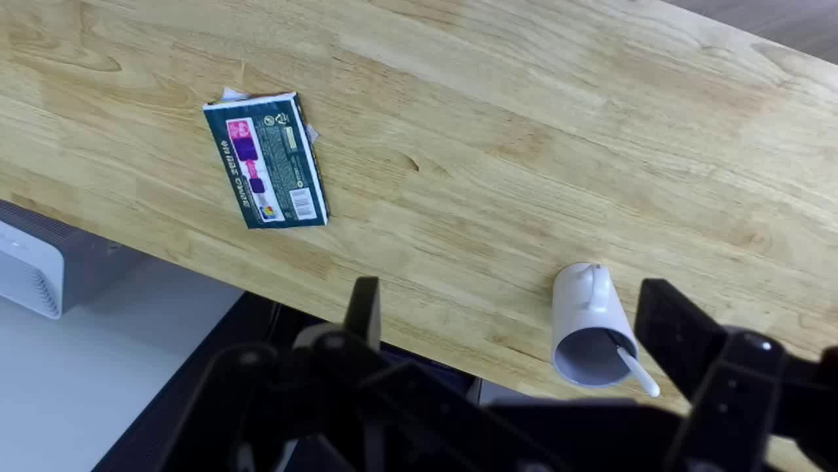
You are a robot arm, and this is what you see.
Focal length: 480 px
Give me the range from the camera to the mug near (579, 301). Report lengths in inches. ~19.9 in
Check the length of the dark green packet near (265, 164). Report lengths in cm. ~16.3 cm
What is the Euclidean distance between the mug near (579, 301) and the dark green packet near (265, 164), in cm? ~38.5 cm
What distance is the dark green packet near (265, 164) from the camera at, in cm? ~56.1 cm
